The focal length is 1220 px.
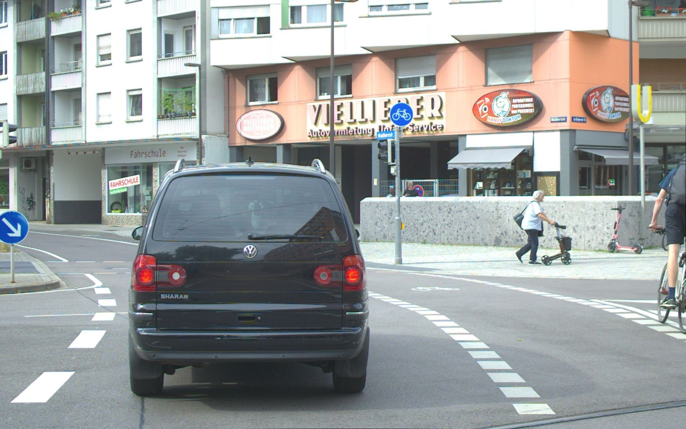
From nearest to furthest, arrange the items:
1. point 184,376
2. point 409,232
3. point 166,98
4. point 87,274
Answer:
point 184,376 → point 87,274 → point 409,232 → point 166,98

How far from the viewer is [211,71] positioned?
53.8 metres

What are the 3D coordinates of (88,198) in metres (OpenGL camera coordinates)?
(-13.13, 0.60, -63.57)

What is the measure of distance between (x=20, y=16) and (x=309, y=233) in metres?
60.8

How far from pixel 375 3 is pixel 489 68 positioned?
508 centimetres

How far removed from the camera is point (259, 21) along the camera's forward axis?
5247 centimetres

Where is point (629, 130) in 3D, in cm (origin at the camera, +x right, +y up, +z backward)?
(1030, 283, -4374)

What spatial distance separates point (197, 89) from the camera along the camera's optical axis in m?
56.9

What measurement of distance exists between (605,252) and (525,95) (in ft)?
40.1

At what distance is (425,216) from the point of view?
37525 mm

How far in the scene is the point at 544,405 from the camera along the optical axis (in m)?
8.94

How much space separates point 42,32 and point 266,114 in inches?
680

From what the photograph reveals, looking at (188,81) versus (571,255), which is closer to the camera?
(571,255)

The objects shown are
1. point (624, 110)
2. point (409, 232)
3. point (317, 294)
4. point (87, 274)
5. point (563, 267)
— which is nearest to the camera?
point (317, 294)

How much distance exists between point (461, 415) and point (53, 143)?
5523 cm

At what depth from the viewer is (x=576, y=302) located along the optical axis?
17.4 metres

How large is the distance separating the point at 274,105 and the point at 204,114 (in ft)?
11.2

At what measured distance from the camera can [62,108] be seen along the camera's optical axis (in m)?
62.7

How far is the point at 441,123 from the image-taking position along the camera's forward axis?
46.2 meters

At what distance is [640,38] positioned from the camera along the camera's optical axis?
44.5m

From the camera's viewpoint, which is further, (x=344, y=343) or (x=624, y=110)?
(x=624, y=110)

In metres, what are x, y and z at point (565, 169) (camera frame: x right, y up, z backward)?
(7.77, 1.38, -42.36)
